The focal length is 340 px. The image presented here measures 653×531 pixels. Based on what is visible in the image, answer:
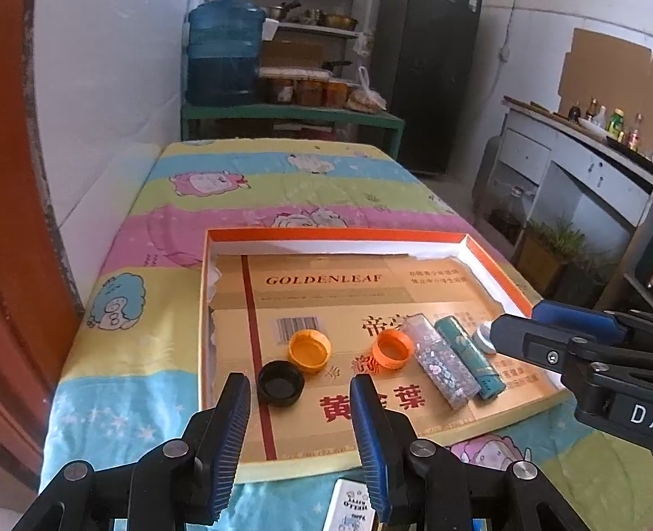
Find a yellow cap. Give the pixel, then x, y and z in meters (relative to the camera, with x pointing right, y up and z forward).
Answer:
(309,351), at (-0.012, -0.061, 0.239)

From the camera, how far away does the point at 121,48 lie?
12.38 inches

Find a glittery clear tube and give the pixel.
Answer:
[440, 361]

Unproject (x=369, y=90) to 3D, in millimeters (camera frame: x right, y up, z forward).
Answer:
(170, 668, 1191)

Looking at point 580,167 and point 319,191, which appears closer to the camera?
point 319,191

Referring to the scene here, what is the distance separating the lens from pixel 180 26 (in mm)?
760

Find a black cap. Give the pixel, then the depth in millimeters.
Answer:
(281, 383), 213 millimeters

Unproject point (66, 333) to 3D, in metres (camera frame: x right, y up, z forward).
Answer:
(-0.208, -0.051, 0.215)

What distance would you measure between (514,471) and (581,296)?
1.418 metres

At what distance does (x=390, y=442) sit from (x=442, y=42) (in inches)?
97.29

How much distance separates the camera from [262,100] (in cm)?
114.2

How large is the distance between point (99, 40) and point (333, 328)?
370 millimetres

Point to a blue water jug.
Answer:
[224,51]

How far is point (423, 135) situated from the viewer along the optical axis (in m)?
2.247

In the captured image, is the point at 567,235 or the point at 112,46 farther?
the point at 567,235

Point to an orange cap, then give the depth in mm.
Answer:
(391,350), 258 mm

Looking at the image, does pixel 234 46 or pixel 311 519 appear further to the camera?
pixel 234 46

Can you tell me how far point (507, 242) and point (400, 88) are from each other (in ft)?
3.974

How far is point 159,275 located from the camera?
0.297 m

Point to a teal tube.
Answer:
(471,358)

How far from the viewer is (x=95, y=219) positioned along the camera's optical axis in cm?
29.0

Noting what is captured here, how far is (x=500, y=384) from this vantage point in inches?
9.17

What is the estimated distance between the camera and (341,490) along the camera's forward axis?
15.9 centimetres
